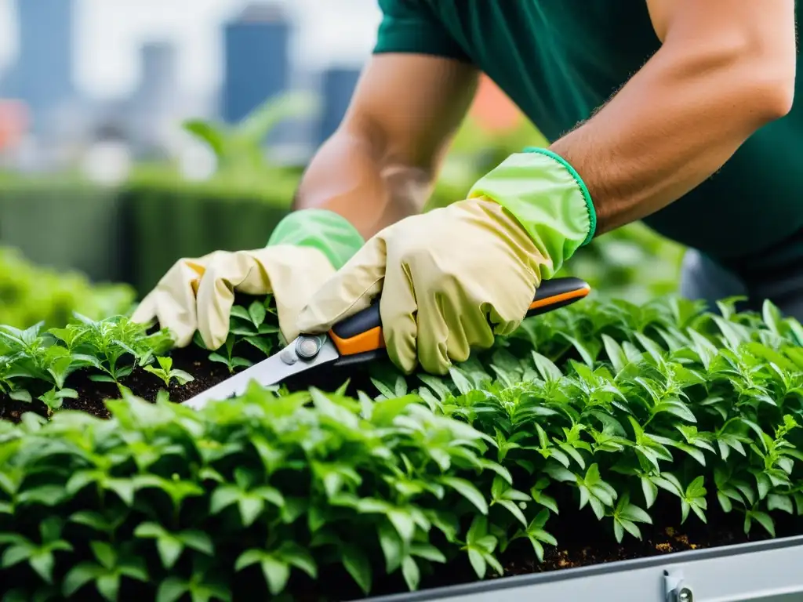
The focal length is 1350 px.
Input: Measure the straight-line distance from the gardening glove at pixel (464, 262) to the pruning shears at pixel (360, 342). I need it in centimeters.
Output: 7.5 centimeters
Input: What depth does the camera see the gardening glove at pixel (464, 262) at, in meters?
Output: 0.773 meters
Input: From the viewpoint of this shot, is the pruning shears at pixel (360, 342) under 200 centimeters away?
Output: yep
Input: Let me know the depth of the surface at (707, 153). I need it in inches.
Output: 31.1 inches
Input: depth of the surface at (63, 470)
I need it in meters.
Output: 0.645 meters
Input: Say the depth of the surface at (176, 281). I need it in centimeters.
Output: 86.0 centimeters
